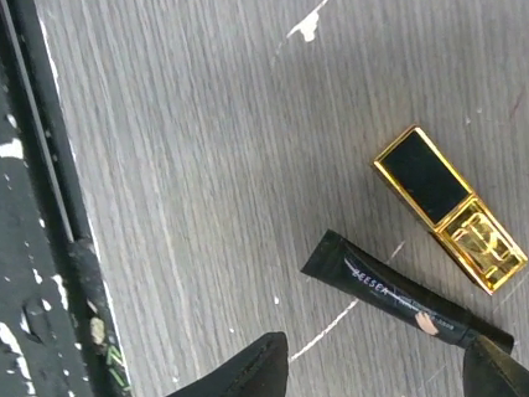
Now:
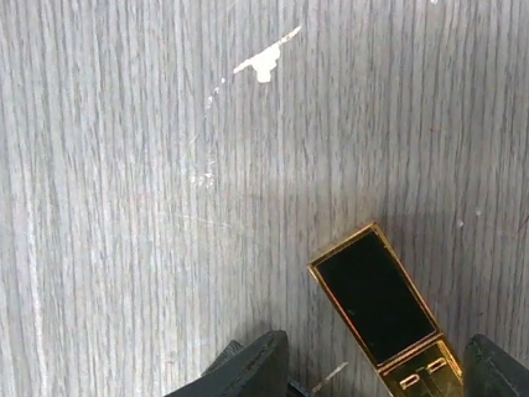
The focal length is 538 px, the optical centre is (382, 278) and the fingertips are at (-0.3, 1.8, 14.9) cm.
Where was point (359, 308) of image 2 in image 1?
[414, 187]
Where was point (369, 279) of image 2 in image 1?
[417, 166]
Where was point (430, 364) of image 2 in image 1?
[471, 218]
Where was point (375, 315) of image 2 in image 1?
[426, 191]
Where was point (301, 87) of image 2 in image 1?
[337, 39]
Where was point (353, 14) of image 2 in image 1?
out of view
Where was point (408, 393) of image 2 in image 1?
[459, 243]
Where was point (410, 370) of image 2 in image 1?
[458, 225]
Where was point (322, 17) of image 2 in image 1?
out of view
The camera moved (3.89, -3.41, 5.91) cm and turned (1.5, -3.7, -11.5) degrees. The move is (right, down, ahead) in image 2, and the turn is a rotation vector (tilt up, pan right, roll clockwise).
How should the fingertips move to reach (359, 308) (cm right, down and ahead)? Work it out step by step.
In image 1: (414, 187)
Lens distortion: small
With the camera's turn undone = (414, 187) rotated by (-1.5, 3.7, 11.5) degrees = (465, 212)
Disparity in x = 465 - 359 = 106 px
Pixels from centre = 465 - 382 = 83 px
Depth = (focal length * move right - pixels from centre * move ahead) / disparity = (538 * 3.89 - 83 * 5.91) / 106 = (2092.82 - 490.53) / 106 = 1602.29 / 106 = 15.1 cm
Right of the camera = (x - centre x) * depth / focal length = (359 - 382) * 15.1 / 538 = -0.6 cm
Down from the camera = (y - centre y) * depth / focal length = (308 - 278) * 15.1 / 538 = 0.8 cm
From the fingertips = (right, down, depth) - fingertips = (-0.6, 0.8, 15.1) - (-0.3, 1.8, 14.9) = (-0.3, -1.0, 0.2) cm
Between the fingers? maybe
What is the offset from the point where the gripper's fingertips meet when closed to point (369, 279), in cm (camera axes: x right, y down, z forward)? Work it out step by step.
In image 1: (417, 166)
Lens distortion: small
With the camera's turn undone = (417, 166) rotated by (-1.5, 3.7, 11.5) degrees = (472, 192)
Disparity in x = 472 - 369 = 103 px
Pixels from centre = 472 - 382 = 90 px
Depth = (focal length * move right - pixels from centre * move ahead) / disparity = (538 * 3.89 - 90 * 5.91) / 103 = (2092.82 - 531.9) / 103 = 1560.92 / 103 = 15.2 cm
Right of the camera = (x - centre x) * depth / focal length = (369 - 382) * 15.2 / 538 = -0.4 cm
Down from the camera = (y - centre y) * depth / focal length = (279 - 278) * 15.2 / 538 = 0.0 cm
From the fingertips = (right, down, depth) - fingertips = (-0.4, 0.0, 15.2) - (-0.3, 1.8, 14.9) = (-0.1, -1.8, 0.3) cm
Between the fingers? maybe
